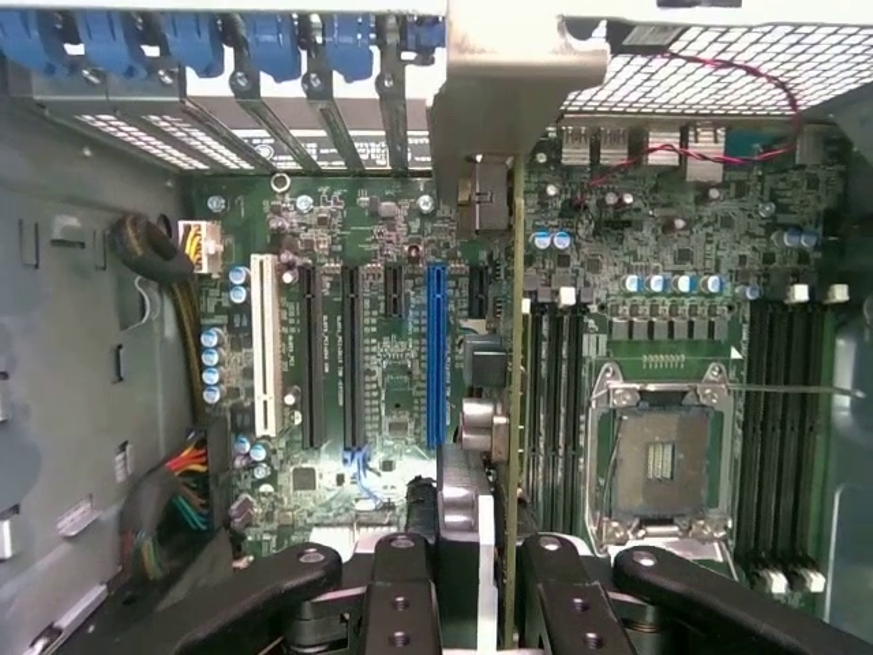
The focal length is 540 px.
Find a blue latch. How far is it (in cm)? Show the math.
Pixel: (273, 49)
Edge pixels: (250, 50), (296, 42)
Size in the image = √((296 − 250)² + (50 − 42)²) = 47 px
Physical size ≈ 1.2 cm
Depth = focal length × physical size ÷ size in the image = 540 × 1.2 ÷ 47 = 13.8 cm
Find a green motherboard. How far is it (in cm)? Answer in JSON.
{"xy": [368, 246], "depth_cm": 26.0}
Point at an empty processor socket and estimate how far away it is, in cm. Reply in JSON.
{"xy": [677, 456], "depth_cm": 27.4}
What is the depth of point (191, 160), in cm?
22.3
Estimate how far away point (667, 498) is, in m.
0.276
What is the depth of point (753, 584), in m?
0.272
